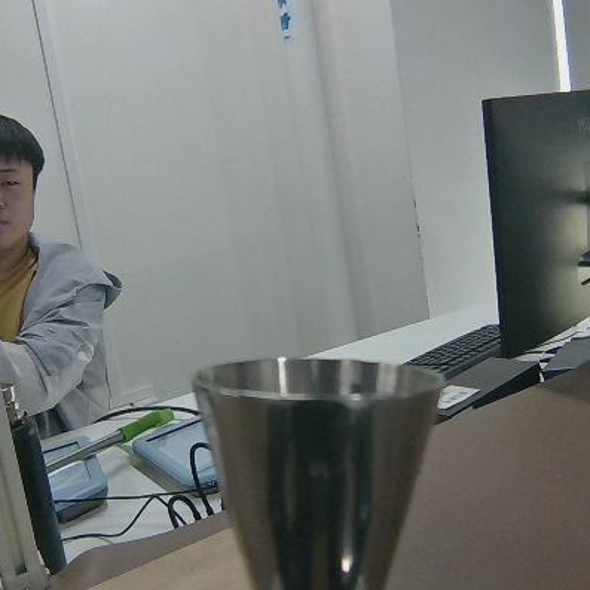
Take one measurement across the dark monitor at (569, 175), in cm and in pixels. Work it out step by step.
Actual size ≈ 31.4 cm
Edges: (563, 92), (581, 319)
Size in the image = √((581 − 563)² + (319 − 92)²) = 228 px
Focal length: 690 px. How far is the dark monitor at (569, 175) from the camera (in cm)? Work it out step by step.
Depth = focal length × actual size / size in the image = 690 × 31.4 / 228 = 95.0 cm
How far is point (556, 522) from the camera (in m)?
0.538
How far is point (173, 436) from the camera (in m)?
1.082
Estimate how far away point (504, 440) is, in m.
0.698
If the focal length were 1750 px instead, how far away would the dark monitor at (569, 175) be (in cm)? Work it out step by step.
Depth = focal length × actual size / size in the image = 1750 × 31.4 / 228 = 241.0 cm
